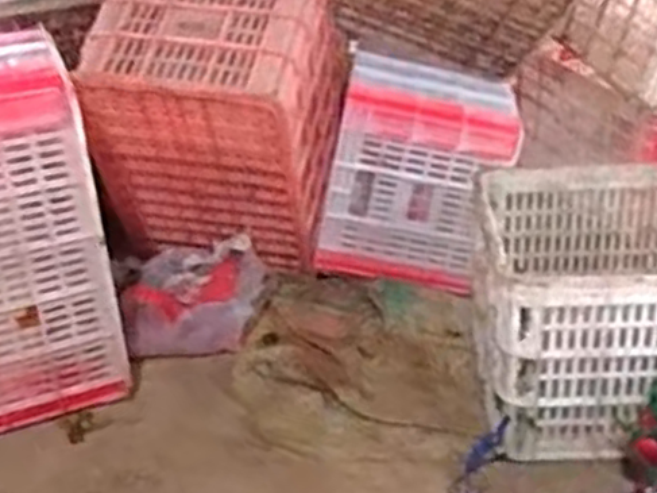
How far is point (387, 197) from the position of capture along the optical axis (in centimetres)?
145.1

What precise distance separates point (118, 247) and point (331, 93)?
0.473 m

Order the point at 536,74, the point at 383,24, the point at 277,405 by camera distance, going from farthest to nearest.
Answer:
the point at 536,74 > the point at 383,24 > the point at 277,405

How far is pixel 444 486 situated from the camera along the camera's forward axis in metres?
1.181

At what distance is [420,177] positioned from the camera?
4.700 ft

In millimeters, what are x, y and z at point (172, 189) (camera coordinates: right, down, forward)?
(-254, -93, 1491)

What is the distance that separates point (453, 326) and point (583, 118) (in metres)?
0.612

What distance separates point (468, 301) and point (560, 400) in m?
0.345

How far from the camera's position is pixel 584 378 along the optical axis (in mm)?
1142

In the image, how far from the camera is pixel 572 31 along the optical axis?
165.0 cm

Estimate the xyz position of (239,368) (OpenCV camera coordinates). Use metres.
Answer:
(-0.132, 0.181, 1.375)

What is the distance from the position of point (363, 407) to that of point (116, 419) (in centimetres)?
35.7

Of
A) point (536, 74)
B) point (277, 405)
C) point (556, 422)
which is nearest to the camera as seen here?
point (556, 422)

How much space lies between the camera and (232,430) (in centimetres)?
129.9

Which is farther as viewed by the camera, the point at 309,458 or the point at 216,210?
the point at 216,210

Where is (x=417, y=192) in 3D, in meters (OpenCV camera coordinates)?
(0.142, -0.086, 1.431)

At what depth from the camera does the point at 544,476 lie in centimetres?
119.9

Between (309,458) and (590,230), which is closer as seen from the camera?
(309,458)

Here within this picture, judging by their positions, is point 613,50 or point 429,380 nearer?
point 429,380

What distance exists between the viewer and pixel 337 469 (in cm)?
122.5

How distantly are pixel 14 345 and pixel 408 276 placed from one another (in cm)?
62.8

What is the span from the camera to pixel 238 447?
50.24 inches

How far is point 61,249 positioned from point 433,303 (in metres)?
0.603
